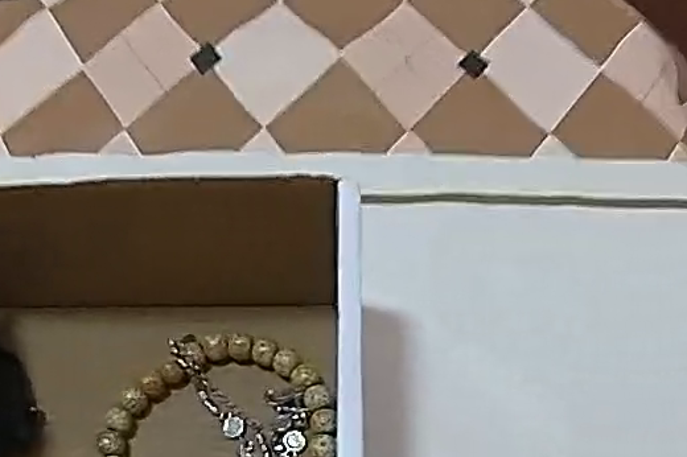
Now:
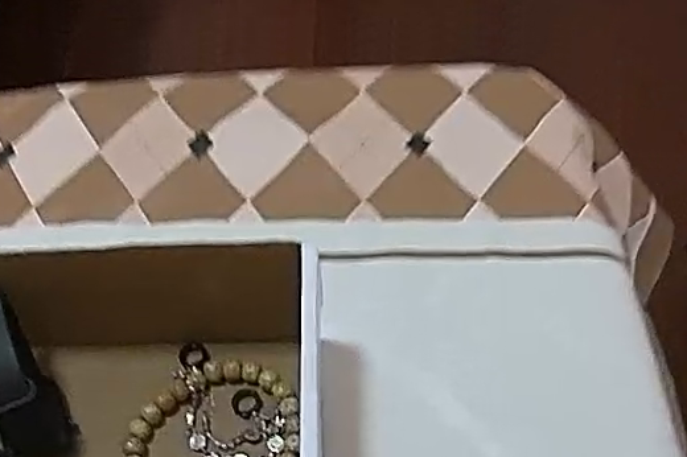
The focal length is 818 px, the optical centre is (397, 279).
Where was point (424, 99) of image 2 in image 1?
[479, 13]
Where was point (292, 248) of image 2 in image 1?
[323, 185]
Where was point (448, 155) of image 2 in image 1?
[510, 78]
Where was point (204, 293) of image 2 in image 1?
[205, 245]
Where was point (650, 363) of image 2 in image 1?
out of view
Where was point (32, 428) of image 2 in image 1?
out of view
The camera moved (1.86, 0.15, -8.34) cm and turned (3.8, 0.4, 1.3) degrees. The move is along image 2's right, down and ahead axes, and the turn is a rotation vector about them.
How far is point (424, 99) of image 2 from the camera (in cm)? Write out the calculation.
In image 1: (479, 13)
Lens distortion: too large to triangulate
Depth by eye ~ 47.4 cm
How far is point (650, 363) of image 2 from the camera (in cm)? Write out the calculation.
In image 1: out of view, so can't triangulate
Depth by eye ~ 38.3 cm
